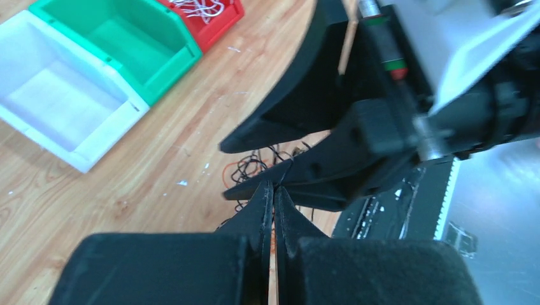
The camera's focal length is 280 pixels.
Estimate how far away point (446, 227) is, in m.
0.450
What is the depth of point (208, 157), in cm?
41.1
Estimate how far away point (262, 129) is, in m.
0.174
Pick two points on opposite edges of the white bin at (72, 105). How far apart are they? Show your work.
Physical size ~ 12.6 cm
Edges: (27, 136), (85, 50)
Apparent size = sqrt((85 - 27)**2 + (136 - 50)**2) = 104 px
